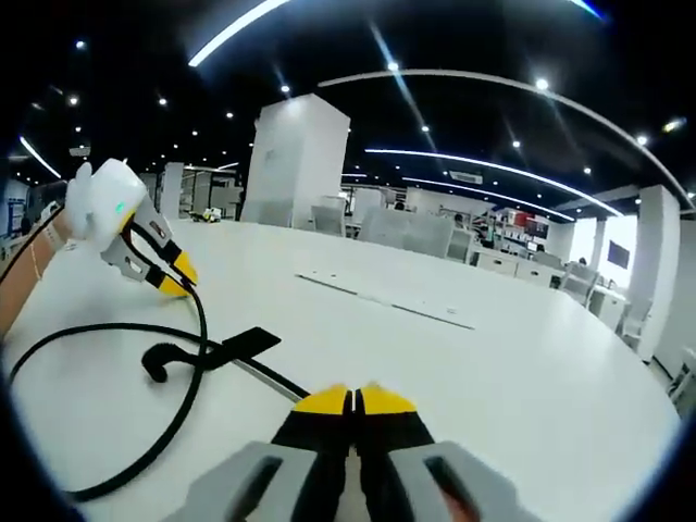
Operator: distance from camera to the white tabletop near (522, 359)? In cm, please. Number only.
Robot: 19.7
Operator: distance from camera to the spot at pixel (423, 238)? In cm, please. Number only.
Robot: 95.1
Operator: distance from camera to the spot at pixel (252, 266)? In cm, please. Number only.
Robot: 41.3
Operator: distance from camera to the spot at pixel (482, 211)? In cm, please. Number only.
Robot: 468.9
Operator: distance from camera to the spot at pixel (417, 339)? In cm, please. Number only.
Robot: 23.3
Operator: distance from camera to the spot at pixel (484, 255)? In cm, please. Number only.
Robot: 188.3
